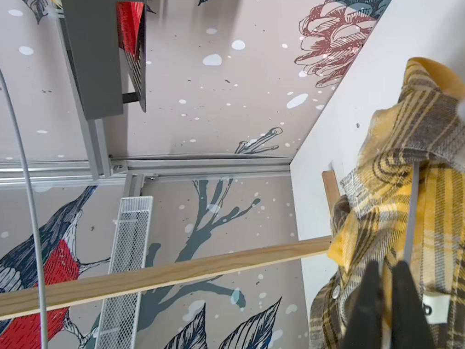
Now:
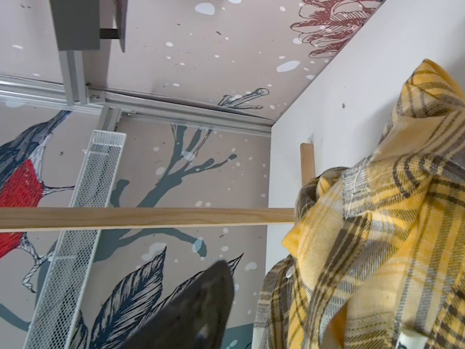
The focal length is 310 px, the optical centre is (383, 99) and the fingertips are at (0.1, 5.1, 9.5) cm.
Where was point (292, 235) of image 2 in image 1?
[335, 244]
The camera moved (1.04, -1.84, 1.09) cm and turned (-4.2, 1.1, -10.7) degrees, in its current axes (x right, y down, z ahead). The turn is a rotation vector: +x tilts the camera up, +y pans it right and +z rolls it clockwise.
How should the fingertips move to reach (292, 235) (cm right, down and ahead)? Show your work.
Match in image 1: (335, 244)
Lens distortion: small
Without the rotation = (335, 244) rotated by (4.2, -1.1, 10.7) degrees = (307, 206)
Disparity in y = 206 - 235 = -29 px
Pixels from centre = 206 - 99 = 107 px
Depth = (focal length * move down - pixels from centre * move ahead) / disparity = (310 * (-1.84) - 107 * 1.09) / (-29) = (-570.4 - 116.63) / (-29) = -687.03 / (-29) = 23.7 cm
Right of the camera: about -7.0 cm
Down from the camera: about 9.7 cm
From the fingertips = (right, down, depth) - fingertips = (-7.0, 9.7, 23.7) - (0.1, 5.1, 9.5) = (-7.1, 4.6, 14.2) cm
Between the fingers? no
